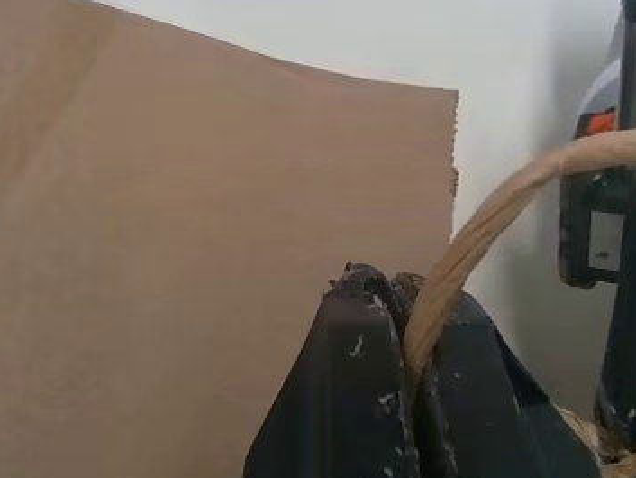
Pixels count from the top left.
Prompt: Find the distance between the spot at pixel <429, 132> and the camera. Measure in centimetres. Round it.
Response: The camera is 27 centimetres from the spot at pixel <429, 132>.

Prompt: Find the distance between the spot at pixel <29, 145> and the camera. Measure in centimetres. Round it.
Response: The camera is 22 centimetres from the spot at pixel <29, 145>.

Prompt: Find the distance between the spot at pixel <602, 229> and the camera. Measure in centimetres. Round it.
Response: The camera is 14 centimetres from the spot at pixel <602, 229>.

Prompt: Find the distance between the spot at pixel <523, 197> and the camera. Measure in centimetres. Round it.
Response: The camera is 8 centimetres from the spot at pixel <523, 197>.

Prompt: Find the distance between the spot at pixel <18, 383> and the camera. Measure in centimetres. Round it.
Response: The camera is 16 centimetres from the spot at pixel <18, 383>.

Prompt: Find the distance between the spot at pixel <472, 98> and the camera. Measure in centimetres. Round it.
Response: The camera is 29 centimetres from the spot at pixel <472, 98>.

